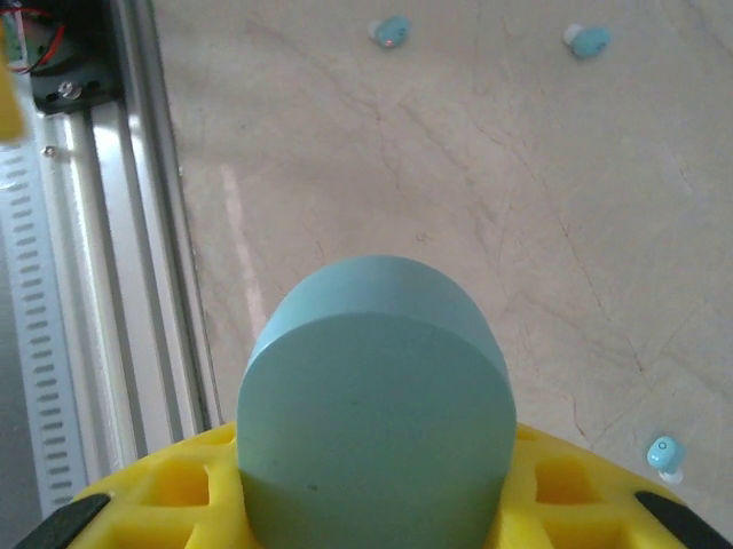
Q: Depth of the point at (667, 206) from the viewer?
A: Close to 28.3 centimetres.
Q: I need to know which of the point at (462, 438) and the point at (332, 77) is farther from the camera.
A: That would be the point at (332, 77).
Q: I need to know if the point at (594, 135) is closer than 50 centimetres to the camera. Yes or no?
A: Yes.
